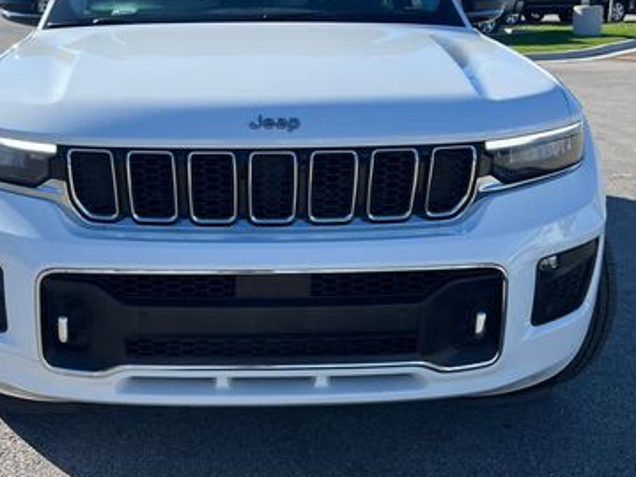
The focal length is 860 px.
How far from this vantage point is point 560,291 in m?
2.46

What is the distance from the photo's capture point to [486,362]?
7.71 feet

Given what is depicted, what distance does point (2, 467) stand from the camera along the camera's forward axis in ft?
8.79

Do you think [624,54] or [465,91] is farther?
[624,54]

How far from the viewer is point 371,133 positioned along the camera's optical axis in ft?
7.30

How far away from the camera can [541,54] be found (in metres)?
16.3

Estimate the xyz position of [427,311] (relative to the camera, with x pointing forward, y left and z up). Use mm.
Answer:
(2248, -281, -186)

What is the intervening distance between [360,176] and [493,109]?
0.43 m

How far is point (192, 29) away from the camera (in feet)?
10.6

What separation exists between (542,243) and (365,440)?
3.20ft

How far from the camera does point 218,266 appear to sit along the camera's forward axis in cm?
215

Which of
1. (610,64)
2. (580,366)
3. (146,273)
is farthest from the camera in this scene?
(610,64)

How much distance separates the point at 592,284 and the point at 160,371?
127 centimetres

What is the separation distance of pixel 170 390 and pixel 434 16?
210 centimetres

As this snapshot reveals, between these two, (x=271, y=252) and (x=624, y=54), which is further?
(x=624, y=54)

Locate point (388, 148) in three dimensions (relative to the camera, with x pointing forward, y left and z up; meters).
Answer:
(2.25, -0.18, 0.24)

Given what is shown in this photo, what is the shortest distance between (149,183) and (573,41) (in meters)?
17.8

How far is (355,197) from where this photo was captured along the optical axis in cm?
226

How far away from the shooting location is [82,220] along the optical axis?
7.26 ft

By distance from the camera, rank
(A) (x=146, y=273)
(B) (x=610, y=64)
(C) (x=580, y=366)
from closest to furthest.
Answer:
(A) (x=146, y=273)
(C) (x=580, y=366)
(B) (x=610, y=64)

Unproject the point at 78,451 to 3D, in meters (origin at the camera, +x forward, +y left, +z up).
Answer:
(2.79, 0.79, -0.70)

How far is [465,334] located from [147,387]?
85 cm

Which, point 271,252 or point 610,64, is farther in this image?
point 610,64
